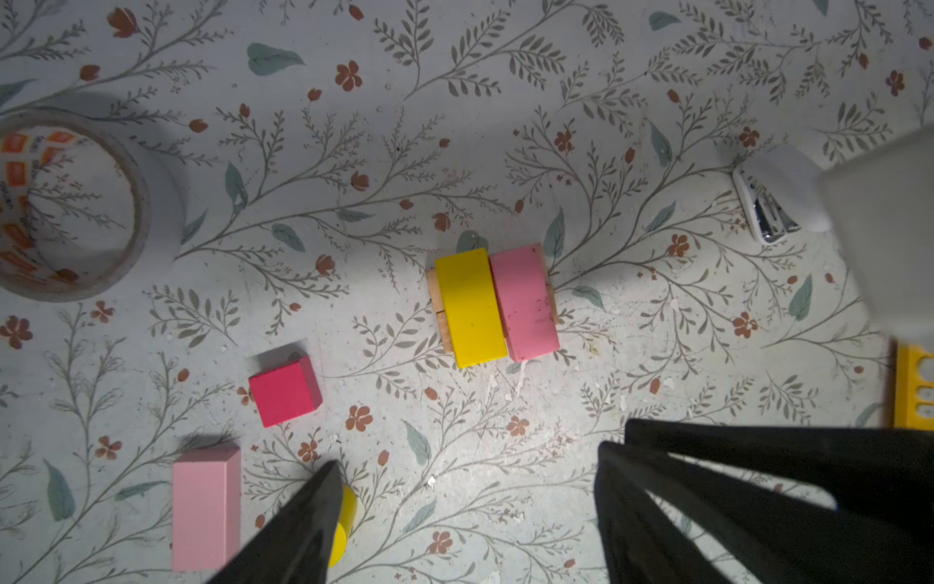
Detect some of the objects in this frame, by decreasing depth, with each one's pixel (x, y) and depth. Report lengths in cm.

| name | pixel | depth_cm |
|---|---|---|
| pink block | [286, 393] | 19.1 |
| pink block | [519, 277] | 19.0 |
| pink block | [206, 490] | 18.8 |
| yellow block | [465, 279] | 18.7 |

